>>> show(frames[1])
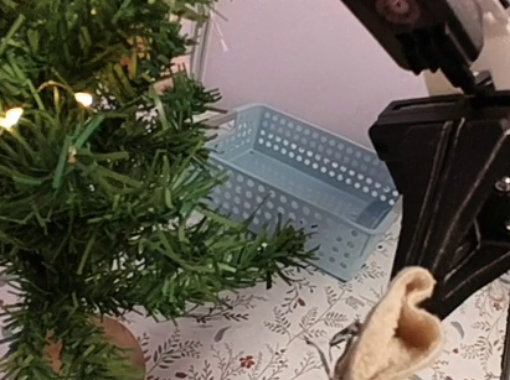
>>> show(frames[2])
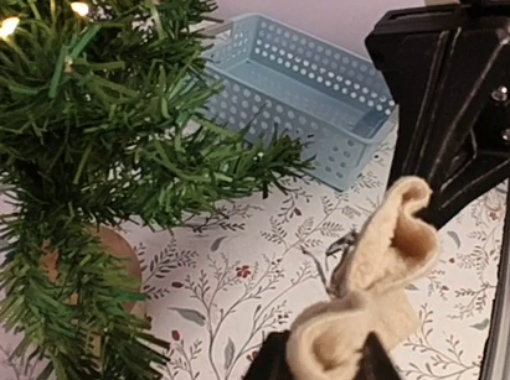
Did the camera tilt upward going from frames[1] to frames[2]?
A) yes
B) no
B

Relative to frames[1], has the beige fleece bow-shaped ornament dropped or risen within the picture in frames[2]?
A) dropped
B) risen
B

